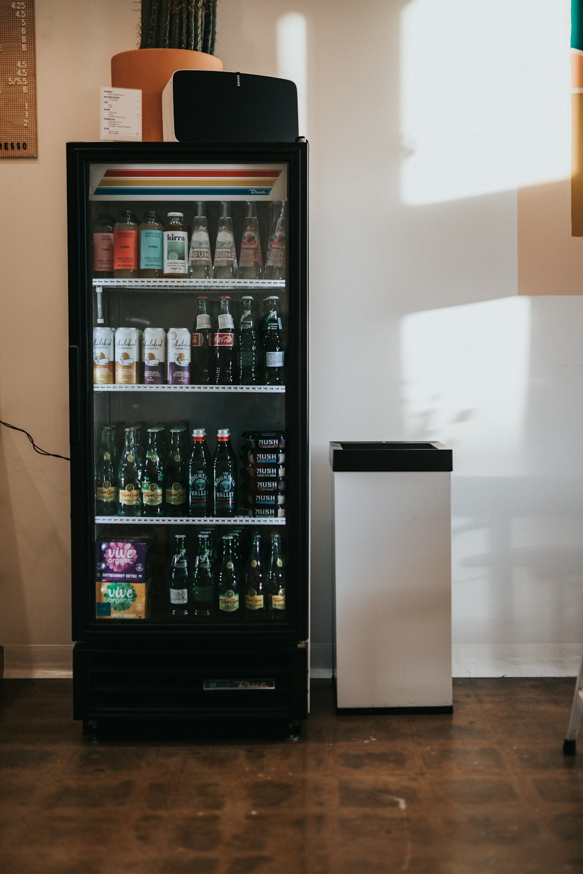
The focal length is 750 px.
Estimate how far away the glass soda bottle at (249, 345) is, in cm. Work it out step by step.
Endpoints: (249, 295), (249, 385)
True size ~ 33.7 cm
Size in the image = 385 - 295 = 90 px
Distance from the camera = focal length * true size / size in the image = 750 * 33.7 / 90 = 280.8 cm
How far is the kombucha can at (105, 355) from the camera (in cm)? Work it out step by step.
Endpoints: (103, 326), (103, 384)
True size ~ 21.5 cm
Size in the image = 384 - 326 = 58 px
Distance from the camera = focal length * true size / size in the image = 750 * 21.5 / 58 = 278.0 cm
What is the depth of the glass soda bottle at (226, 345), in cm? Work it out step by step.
Endpoints: (224, 295), (226, 385)
True size ~ 33.8 cm
Size in the image = sqrt((226 - 224)**2 + (385 - 295)**2) = 90 px
Distance from the camera = focal length * true size / size in the image = 750 * 33.8 / 90 = 281.7 cm
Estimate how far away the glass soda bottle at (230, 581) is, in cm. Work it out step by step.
Endpoints: (229, 534), (229, 618)
True size ~ 31.4 cm
Size in the image = 618 - 534 = 84 px
Distance from the camera = focal length * true size / size in the image = 750 * 31.4 / 84 = 280.4 cm
